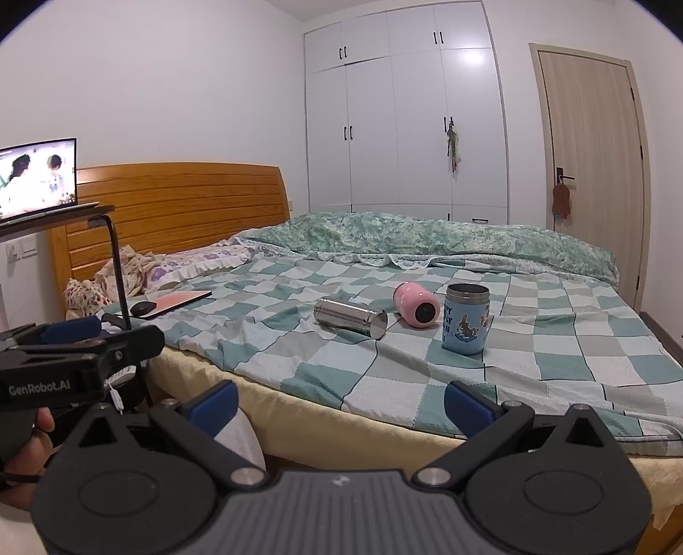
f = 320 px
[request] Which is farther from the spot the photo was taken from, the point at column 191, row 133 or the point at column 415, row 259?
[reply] The point at column 191, row 133 lies farther out.
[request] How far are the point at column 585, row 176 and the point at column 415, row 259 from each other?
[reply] Estimated: 1702 millimetres.
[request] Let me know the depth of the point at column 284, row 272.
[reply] Depth: 1193 millimetres.
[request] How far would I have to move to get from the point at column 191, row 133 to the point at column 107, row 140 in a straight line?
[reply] 585 millimetres
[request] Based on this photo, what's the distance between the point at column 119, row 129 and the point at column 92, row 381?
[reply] About 1813 millimetres.
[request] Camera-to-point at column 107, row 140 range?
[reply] The camera is 1129 millimetres from the point at column 107, row 140.
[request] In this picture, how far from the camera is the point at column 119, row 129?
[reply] 1173 millimetres or so.
